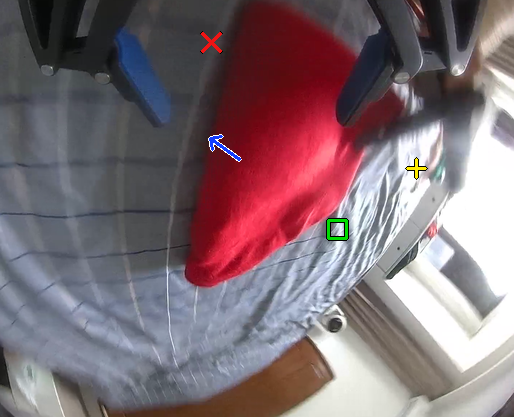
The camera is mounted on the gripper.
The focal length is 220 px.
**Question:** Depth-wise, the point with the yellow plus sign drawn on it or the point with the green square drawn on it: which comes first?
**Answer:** point with the green square drawn on it

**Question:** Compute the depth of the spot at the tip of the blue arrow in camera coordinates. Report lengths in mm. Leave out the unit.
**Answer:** 172

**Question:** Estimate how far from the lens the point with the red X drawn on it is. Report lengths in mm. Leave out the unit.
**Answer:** 119

